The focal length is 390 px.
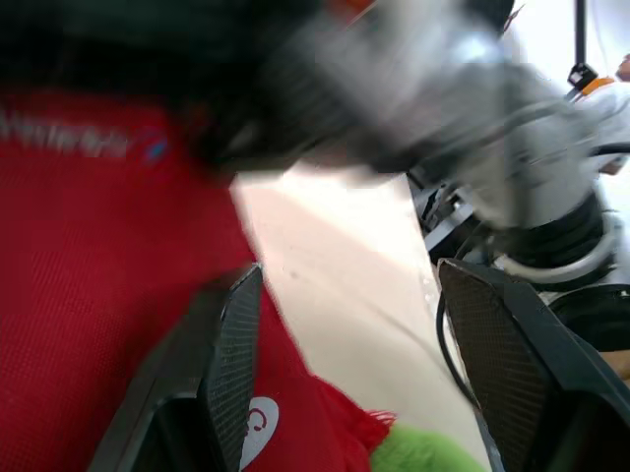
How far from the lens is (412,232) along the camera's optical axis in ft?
1.499

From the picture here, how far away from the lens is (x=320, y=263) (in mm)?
288

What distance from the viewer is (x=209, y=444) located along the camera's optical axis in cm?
6.2

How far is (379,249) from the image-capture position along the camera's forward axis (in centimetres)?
36.7

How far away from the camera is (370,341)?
0.261 meters

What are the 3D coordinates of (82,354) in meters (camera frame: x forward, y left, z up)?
(0.077, 0.047, -0.023)

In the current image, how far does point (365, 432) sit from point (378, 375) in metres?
0.063

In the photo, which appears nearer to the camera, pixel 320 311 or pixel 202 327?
pixel 202 327

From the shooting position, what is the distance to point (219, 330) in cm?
6.8

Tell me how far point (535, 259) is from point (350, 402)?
130 millimetres

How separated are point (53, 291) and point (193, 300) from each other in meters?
0.029

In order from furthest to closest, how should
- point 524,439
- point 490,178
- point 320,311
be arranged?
1. point 320,311
2. point 490,178
3. point 524,439

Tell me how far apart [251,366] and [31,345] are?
4.1 cm

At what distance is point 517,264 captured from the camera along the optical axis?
0.731ft

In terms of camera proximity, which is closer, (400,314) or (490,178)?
(490,178)

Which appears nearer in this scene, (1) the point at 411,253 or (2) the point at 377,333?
(2) the point at 377,333

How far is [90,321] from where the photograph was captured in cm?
8.0

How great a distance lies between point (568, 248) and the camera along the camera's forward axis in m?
0.209

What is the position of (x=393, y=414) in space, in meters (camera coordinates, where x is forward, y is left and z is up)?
(0.223, -0.044, -0.102)

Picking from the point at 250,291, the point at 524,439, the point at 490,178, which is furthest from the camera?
the point at 490,178

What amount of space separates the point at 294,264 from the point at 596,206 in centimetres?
17.7

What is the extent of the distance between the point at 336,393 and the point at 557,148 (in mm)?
144

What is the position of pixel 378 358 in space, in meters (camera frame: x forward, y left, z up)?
(0.254, -0.041, -0.079)
